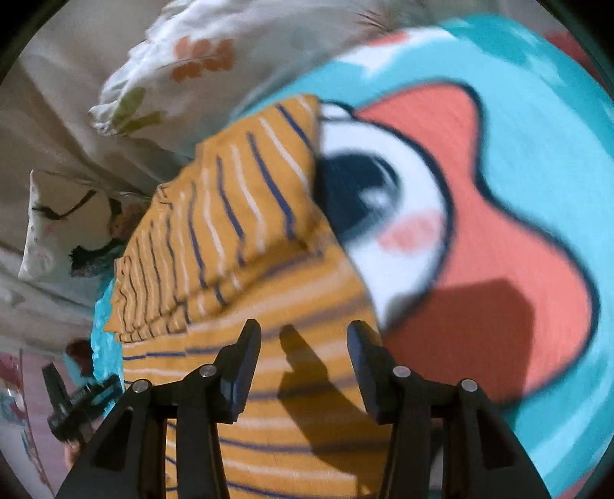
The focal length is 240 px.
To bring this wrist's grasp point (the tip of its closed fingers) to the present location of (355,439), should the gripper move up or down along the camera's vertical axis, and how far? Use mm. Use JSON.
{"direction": "down", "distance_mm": 62}

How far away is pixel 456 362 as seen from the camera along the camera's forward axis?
0.308ft

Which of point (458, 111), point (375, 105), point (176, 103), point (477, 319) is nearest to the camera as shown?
point (477, 319)

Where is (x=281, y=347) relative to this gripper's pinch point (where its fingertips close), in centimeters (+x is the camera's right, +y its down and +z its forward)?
(-1.5, 1.7, 1.3)

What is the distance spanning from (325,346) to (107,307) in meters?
0.562

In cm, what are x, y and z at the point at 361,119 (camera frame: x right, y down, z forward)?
(4.8, -12.0, 16.7)

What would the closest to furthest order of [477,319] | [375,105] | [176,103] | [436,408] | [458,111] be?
1. [436,408]
2. [477,319]
3. [458,111]
4. [375,105]
5. [176,103]

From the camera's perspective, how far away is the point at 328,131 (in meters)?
0.182

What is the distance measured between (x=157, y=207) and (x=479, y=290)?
1.295 feet

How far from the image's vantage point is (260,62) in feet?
0.662

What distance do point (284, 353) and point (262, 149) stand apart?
159 millimetres

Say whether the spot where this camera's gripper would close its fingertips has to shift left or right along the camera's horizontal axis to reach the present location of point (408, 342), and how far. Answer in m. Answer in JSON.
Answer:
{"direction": "right", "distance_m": 0.054}

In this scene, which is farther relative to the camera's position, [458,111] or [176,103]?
[176,103]

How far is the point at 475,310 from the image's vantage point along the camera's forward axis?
0.314 ft

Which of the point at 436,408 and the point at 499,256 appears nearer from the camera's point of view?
the point at 436,408

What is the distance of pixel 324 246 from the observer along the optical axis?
147 millimetres

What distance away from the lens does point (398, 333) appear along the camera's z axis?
4.51 inches

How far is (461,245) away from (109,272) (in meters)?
0.650

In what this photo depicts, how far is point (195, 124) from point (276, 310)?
28.6 centimetres

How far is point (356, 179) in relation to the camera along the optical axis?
15.4 cm

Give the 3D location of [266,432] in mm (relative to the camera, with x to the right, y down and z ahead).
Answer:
(-25, 115, 130)

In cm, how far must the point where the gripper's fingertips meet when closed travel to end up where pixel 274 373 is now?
4.1

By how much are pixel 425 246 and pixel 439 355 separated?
60 mm

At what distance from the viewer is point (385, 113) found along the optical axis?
0.156m

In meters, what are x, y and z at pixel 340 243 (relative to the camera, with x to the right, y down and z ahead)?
(0.023, -0.012, 0.147)

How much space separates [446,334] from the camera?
0.101 meters
